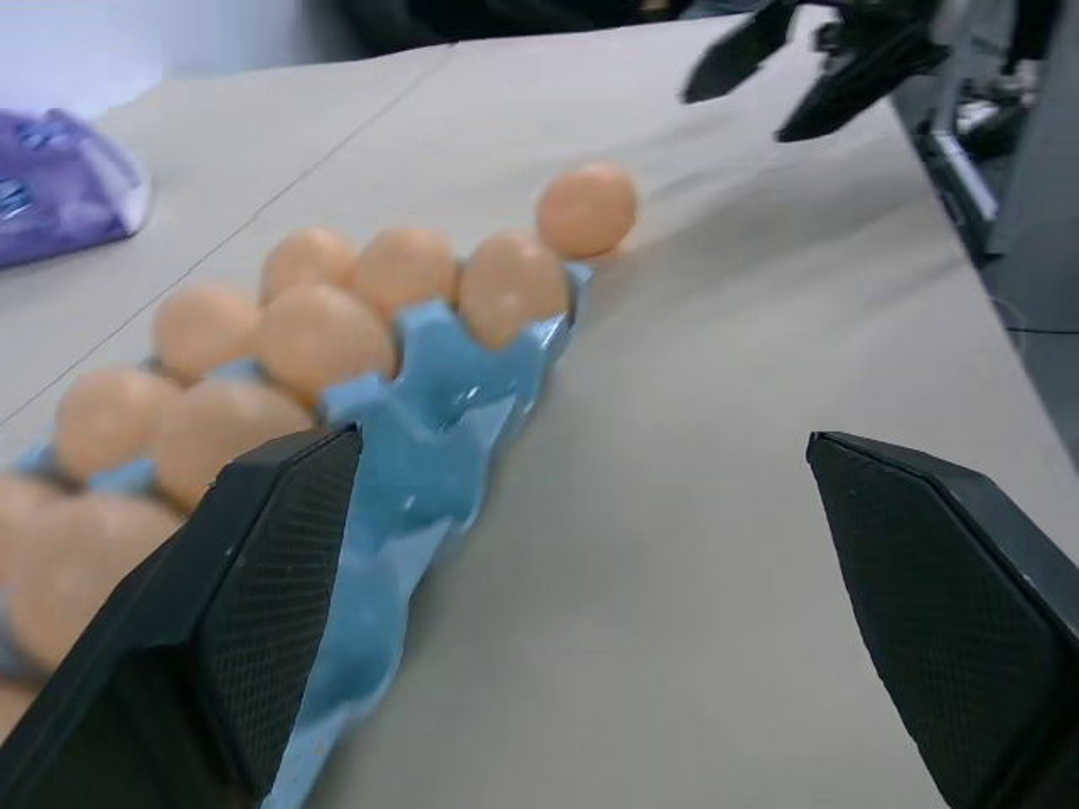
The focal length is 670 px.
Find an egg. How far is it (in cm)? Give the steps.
Position in the image: (585, 211)
Opposite edges: (536, 229), (635, 196)
Span in the image = sqrt((635 - 536)^2 + (229 - 196)^2) = 104 px
Physical span ≈ 4.7 cm
Distance = focal length * physical span / span in the image = 670 * 4.7 / 104 = 30.3 cm
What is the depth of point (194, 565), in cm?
6.2
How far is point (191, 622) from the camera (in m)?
0.057
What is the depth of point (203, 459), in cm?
17.8
